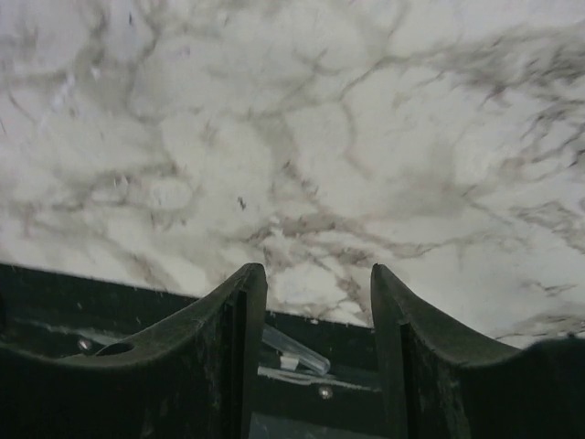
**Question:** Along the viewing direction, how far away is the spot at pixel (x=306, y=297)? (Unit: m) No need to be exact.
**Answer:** 0.32

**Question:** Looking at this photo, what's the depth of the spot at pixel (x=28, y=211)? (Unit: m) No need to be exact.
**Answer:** 0.35

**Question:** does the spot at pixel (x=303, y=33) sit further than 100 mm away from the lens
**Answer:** Yes

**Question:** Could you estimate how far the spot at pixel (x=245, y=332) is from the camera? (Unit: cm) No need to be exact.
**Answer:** 12

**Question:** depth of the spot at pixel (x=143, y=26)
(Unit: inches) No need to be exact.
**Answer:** 10

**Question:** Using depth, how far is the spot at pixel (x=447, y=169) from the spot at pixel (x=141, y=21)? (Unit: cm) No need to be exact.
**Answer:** 22

